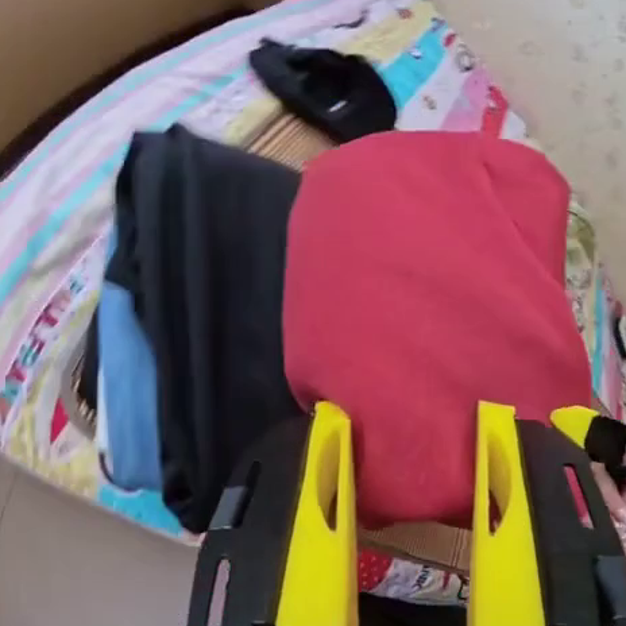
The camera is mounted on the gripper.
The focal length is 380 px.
**Tell me the distance from the viewpoint to the surface at (x=475, y=91).**
~118.6 centimeters

**closest to cam between the surface at (x=601, y=114) and the surface at (x=371, y=73)?**
the surface at (x=371, y=73)

**the depth at the surface at (x=271, y=101)?**
~70.5 centimeters

**How much distance separates the camera from the surface at (x=605, y=327)?**
~144.8 centimeters

**Between the surface at (x=594, y=335) and the surface at (x=458, y=109), which is further from where the shot was taken?**
the surface at (x=594, y=335)

